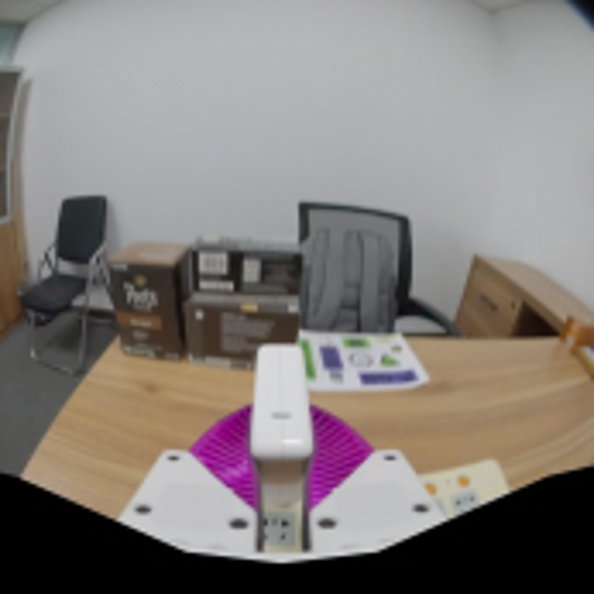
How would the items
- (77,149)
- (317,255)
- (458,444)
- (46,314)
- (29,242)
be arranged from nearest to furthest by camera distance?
(458,444) < (317,255) < (46,314) < (77,149) < (29,242)

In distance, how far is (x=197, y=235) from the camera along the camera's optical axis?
1476 mm

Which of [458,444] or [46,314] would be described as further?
[46,314]

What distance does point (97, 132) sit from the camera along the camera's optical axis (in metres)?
1.179

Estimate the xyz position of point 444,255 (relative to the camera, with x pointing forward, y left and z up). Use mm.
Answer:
(1594, -864, 235)

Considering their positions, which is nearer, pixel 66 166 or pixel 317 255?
pixel 317 255

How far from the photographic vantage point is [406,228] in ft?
3.339

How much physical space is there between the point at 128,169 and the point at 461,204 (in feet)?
6.033

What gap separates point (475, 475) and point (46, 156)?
2.222 meters

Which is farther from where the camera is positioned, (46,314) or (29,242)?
(29,242)

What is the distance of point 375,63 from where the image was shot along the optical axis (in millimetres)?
1130

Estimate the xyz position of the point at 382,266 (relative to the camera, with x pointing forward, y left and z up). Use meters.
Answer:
(0.893, -0.264, 0.094)

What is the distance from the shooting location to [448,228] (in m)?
1.526

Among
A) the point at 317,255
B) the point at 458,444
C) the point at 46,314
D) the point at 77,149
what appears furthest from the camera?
the point at 77,149

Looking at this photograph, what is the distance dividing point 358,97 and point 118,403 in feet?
5.032

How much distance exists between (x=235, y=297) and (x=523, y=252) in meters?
2.056

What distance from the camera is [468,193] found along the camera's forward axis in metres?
1.440

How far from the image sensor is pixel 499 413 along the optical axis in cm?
33.7

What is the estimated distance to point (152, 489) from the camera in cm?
6.9

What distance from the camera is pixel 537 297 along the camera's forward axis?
31.66 inches

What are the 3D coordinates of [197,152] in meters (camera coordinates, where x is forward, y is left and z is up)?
(1.302, 0.484, 0.711)

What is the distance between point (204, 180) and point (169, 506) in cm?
150.9

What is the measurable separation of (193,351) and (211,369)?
33 millimetres
